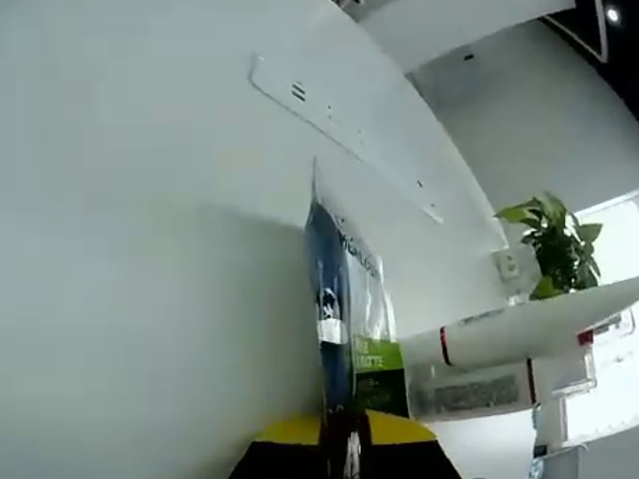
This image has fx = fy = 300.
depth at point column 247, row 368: 10 cm
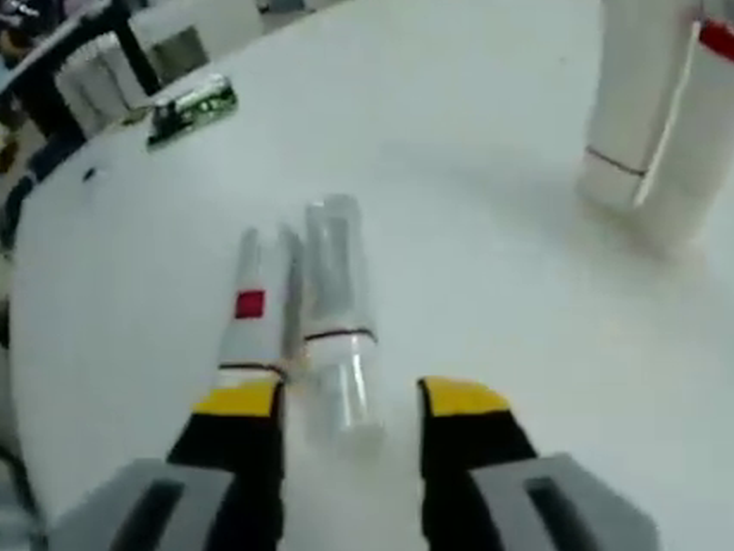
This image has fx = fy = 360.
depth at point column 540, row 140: 22 cm
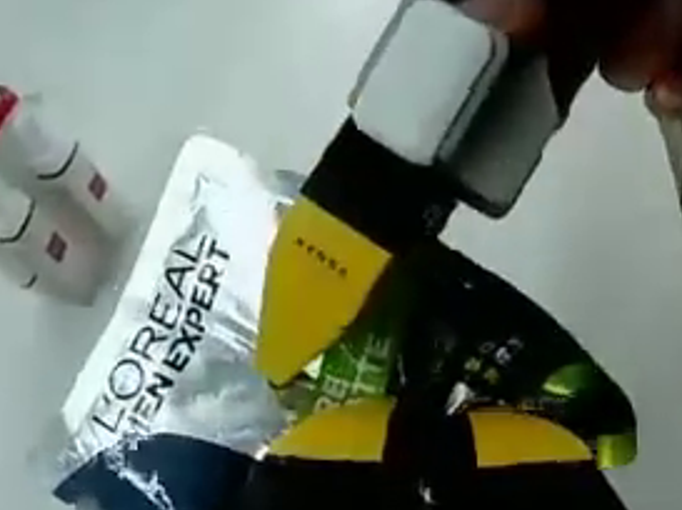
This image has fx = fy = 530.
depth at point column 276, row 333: 12 cm
